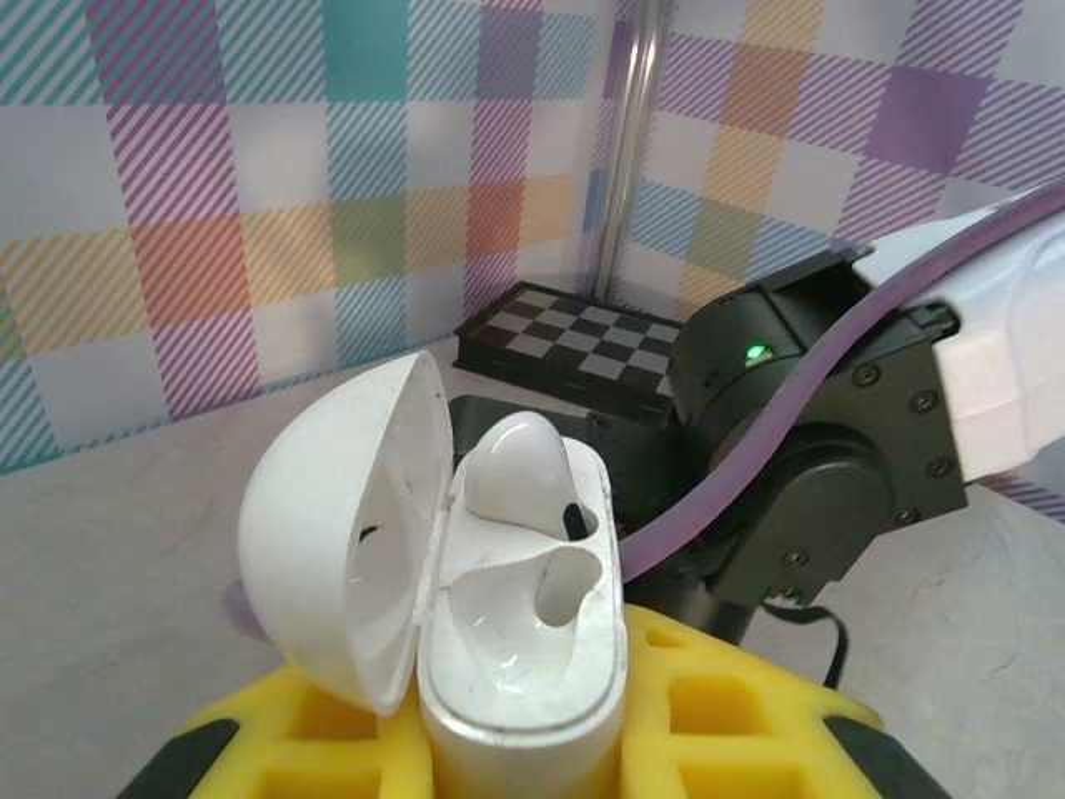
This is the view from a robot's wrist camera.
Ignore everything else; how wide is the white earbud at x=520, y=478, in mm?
about 14 mm
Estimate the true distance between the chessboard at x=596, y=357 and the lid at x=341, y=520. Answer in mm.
about 628 mm
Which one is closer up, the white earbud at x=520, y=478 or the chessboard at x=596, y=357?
the white earbud
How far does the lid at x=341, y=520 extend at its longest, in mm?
about 33 mm
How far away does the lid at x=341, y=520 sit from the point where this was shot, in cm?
about 6 cm
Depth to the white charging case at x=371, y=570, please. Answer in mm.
about 63 mm
